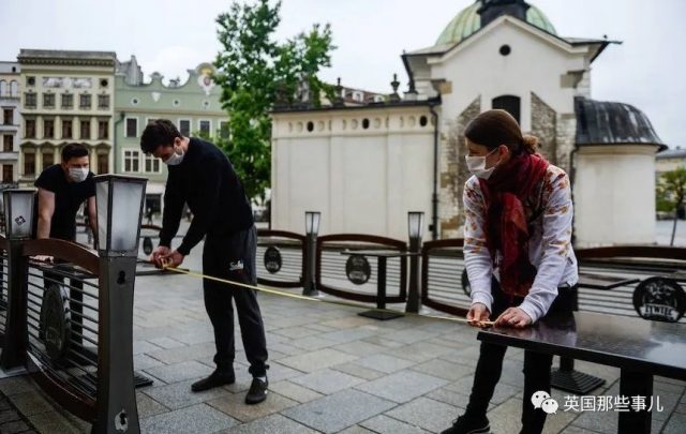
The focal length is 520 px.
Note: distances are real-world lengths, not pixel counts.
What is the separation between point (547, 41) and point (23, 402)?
22.5 metres

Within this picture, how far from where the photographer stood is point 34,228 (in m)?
4.71

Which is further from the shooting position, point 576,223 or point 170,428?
point 576,223

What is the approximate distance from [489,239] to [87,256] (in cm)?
235

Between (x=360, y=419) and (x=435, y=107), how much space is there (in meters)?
20.2

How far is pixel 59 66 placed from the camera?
51.2m

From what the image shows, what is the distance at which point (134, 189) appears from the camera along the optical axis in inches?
115

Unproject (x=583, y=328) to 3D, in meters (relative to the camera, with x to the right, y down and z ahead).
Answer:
(1.12, 0.52, 2.41)

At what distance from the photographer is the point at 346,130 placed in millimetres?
23516

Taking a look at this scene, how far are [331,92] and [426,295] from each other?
74.3ft

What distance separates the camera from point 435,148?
2236 cm

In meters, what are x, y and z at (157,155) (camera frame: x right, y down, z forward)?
(-1.38, -0.45, 3.83)

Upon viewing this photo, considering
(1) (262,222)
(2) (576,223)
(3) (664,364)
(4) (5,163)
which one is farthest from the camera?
(4) (5,163)

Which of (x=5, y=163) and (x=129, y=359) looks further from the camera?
(x=5, y=163)

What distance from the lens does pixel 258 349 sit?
4062mm

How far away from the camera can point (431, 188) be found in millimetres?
22469

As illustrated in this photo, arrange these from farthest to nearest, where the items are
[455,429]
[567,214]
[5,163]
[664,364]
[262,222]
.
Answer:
[5,163]
[262,222]
[455,429]
[567,214]
[664,364]

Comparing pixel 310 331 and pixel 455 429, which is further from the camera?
pixel 310 331

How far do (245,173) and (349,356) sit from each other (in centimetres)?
2219

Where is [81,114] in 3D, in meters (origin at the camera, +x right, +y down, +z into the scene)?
(-26.39, -10.40, 52.31)

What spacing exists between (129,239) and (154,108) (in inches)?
2074

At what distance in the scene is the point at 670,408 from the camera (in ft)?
13.0

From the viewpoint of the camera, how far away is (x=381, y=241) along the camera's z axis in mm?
8500
